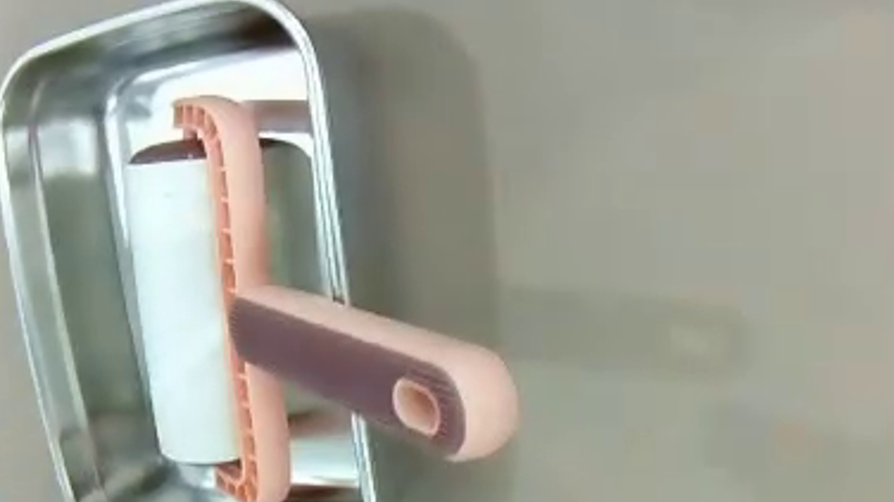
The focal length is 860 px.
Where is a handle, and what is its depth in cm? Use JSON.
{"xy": [433, 386], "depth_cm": 17.8}
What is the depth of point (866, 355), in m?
0.259
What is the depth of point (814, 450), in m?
0.273
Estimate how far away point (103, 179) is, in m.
0.295
